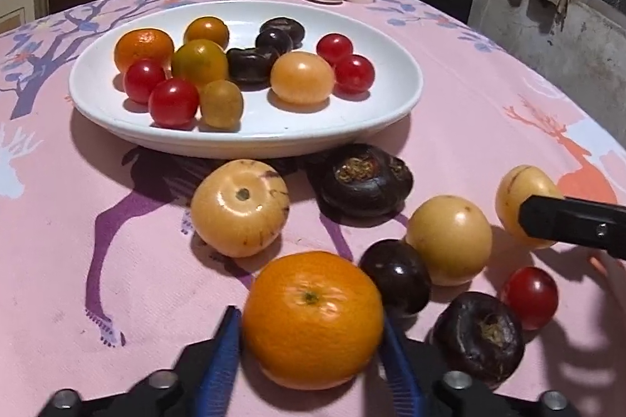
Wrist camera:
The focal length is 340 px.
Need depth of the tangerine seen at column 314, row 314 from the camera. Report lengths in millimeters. 95 mm
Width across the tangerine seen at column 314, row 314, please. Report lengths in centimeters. 4.4 cm
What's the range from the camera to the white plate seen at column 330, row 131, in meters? 0.151 m
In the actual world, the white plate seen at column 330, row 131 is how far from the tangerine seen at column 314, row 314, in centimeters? 8.9 cm
